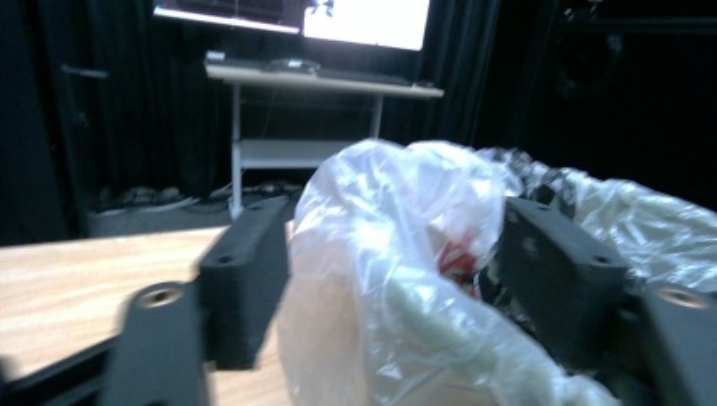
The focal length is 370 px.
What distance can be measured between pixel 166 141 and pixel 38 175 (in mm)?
726

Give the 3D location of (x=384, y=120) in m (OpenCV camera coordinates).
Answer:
(0.158, -0.505, 2.250)

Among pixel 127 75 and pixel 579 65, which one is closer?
pixel 579 65

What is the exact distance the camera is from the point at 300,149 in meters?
1.96

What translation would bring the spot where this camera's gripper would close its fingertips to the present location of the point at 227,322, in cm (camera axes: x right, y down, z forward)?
(-3.6, 1.6, -4.1)

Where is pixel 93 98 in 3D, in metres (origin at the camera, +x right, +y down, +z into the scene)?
(-1.193, -0.471, 1.639)

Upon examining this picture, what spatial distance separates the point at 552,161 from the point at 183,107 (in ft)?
5.49

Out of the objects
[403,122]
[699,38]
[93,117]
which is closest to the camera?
[699,38]

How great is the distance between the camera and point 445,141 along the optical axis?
2.52 metres

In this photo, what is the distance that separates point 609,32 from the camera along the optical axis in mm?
1165

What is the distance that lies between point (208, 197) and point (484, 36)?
191.9 cm

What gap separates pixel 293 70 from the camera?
1594mm

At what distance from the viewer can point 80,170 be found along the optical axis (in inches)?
49.73

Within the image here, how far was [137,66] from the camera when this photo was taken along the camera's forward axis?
1.68 m

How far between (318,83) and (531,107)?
84.1cm

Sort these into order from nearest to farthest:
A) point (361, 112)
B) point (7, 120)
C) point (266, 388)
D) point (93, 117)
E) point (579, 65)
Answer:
point (266, 388) < point (7, 120) < point (579, 65) < point (93, 117) < point (361, 112)

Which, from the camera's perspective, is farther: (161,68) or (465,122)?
(465,122)

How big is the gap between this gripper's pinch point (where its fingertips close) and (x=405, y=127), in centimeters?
228.8

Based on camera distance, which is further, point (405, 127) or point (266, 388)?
point (405, 127)

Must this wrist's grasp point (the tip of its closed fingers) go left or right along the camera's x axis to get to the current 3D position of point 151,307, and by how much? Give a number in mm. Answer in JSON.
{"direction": "left", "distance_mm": 47}

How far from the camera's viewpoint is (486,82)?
4.726 feet

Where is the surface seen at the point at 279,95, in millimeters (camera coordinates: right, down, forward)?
(-409, -558, 1897)

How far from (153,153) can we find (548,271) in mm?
2111

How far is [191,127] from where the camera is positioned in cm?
181.0

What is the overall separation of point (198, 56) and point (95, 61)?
1.404 ft

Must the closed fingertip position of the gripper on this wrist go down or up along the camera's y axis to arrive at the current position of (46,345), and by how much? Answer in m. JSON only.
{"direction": "down", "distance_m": 0.113}

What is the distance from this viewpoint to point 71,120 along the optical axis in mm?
1173
